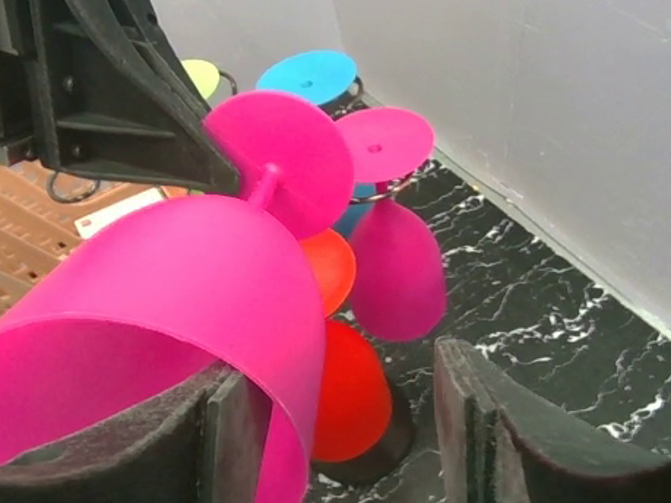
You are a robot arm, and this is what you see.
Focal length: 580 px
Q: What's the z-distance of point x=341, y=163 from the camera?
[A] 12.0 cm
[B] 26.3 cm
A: [B]
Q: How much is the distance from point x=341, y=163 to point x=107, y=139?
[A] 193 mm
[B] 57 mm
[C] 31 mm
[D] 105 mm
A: [D]
